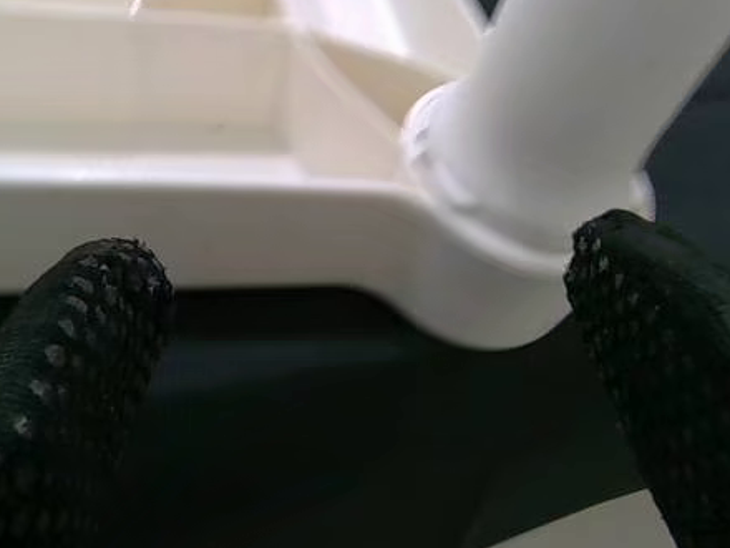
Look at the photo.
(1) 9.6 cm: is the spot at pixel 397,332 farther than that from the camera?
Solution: yes
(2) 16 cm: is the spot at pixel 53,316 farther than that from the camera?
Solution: no
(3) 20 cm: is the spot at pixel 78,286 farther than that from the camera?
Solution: no
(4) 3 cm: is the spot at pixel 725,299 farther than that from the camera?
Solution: yes
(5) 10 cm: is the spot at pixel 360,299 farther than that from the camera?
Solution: yes
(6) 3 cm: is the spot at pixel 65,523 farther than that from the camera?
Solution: yes
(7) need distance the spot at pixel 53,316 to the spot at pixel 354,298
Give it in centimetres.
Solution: 13.0 cm
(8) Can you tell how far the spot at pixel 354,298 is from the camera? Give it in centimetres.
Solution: 19.6 cm
